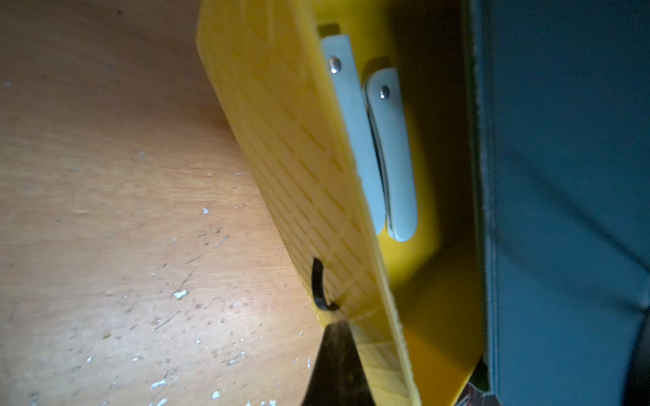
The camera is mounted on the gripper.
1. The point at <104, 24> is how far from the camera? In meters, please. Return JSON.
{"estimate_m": 0.121}
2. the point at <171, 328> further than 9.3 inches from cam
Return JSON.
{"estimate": false}
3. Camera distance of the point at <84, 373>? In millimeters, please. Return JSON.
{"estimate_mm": 140}
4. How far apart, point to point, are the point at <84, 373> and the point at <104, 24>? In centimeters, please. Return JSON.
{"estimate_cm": 19.1}
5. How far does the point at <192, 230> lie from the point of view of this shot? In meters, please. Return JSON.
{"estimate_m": 0.161}
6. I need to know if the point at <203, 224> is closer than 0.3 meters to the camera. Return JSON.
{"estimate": true}
